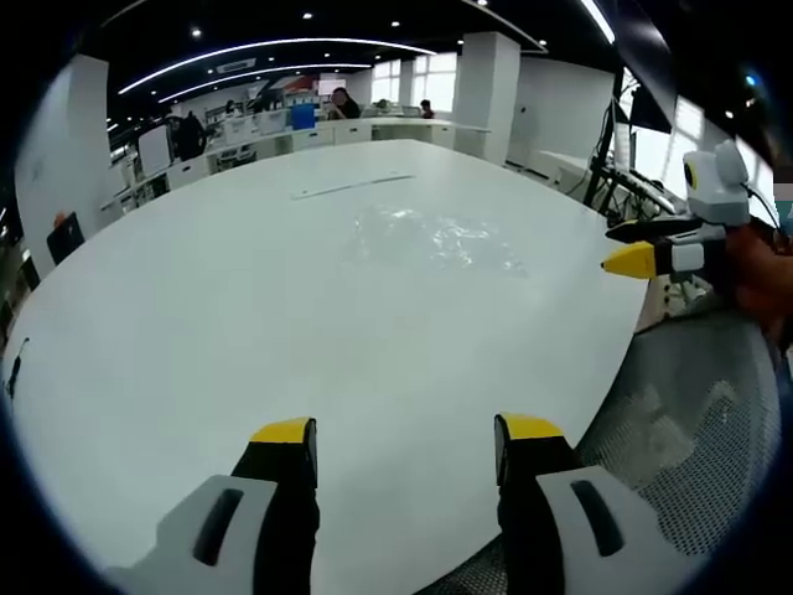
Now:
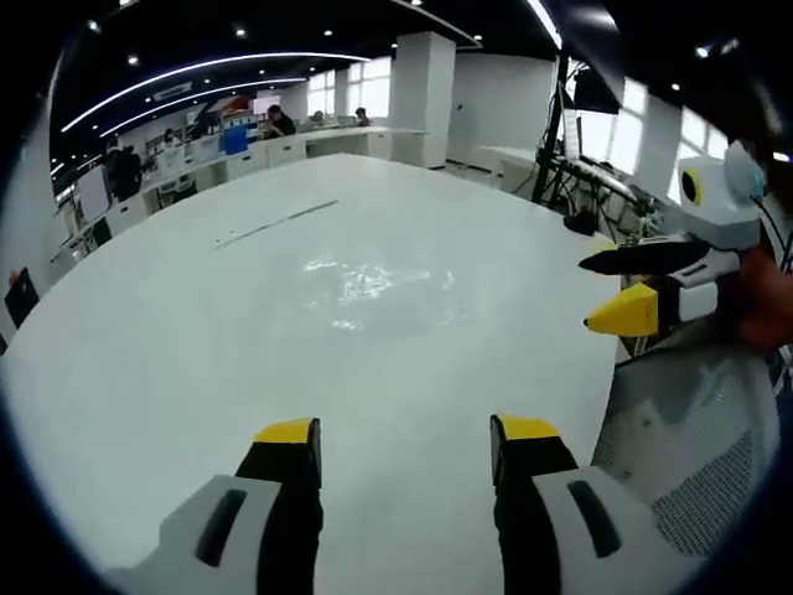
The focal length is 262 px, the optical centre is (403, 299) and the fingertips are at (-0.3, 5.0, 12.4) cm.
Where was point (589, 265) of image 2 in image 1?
[612, 235]
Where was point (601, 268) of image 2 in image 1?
[621, 237]
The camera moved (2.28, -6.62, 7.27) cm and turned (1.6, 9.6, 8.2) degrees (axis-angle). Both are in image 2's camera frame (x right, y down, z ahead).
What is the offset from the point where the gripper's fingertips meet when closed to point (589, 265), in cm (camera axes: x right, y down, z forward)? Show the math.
In image 1: (612, 235)
Lens distortion: too large to triangulate
Depth ≈ 20.7 cm
Right of the camera ≈ 18.2 cm
Down from the camera ≈ -3.3 cm
From the fingertips = (right, down, depth) − fingertips = (18.2, -3.3, 20.7) − (-0.3, 5.0, 12.4) = (18.5, -8.3, 8.3) cm
If I closed now, would that point be between the fingertips? no
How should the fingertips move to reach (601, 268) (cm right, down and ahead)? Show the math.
In image 1: (621, 237)
Lens distortion: too large to triangulate
Depth ≈ 19.5 cm
Right of the camera ≈ 18.9 cm
Down from the camera ≈ -3.0 cm
From the fingertips = (right, down, depth) − fingertips = (18.9, -3.0, 19.5) − (-0.3, 5.0, 12.4) = (19.2, -8.0, 7.1) cm
If I closed now, would that point be between the fingertips? no
